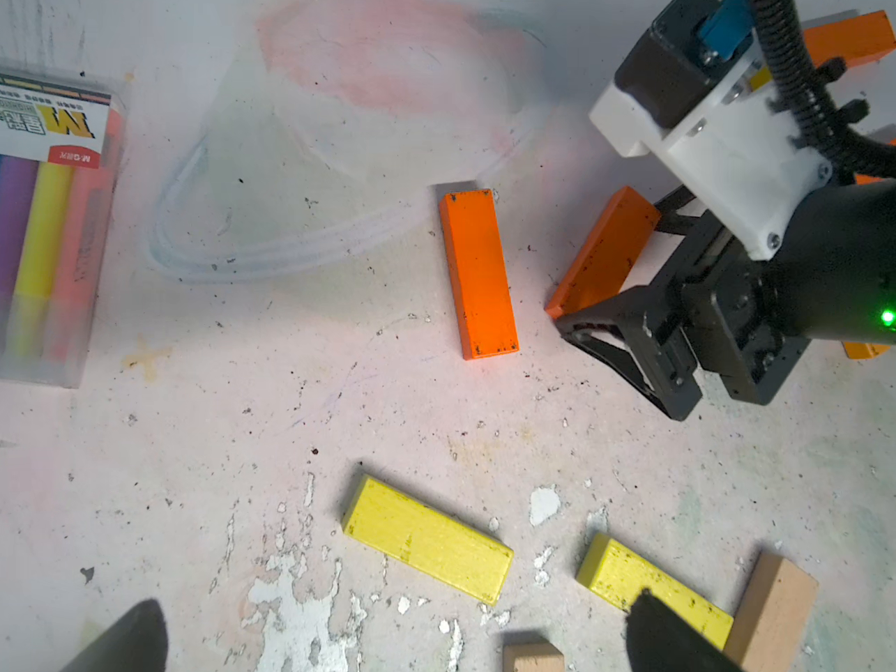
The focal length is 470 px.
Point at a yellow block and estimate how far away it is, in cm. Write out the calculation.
Position in the image: (390, 521)
Endpoints: (352, 502), (505, 579)
Size in pixels = √((505 - 352)² + (579 - 502)²) = 171 px
Physical size ≈ 9.0 cm
Distance = focal length · physical size / size in pixels = 470 · 9.0 / 171 = 24.7 cm
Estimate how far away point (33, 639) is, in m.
0.22
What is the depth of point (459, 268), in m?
0.26
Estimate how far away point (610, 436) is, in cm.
28.2
